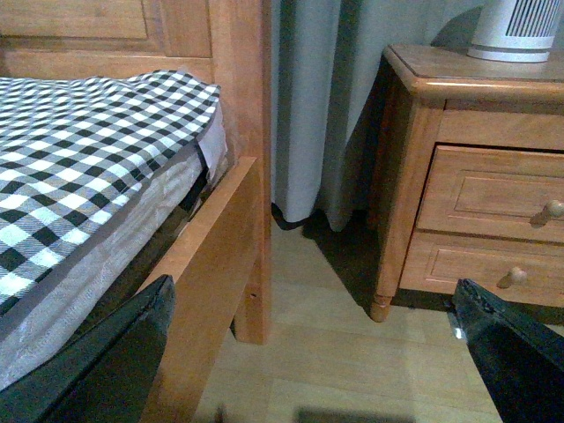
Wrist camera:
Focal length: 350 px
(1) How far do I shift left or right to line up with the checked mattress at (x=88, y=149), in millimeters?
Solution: 145 millimeters to the left
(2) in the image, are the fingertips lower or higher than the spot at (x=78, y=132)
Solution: lower
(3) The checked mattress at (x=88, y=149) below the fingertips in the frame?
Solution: no
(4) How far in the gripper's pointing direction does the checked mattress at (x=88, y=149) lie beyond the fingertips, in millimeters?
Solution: 160 millimeters
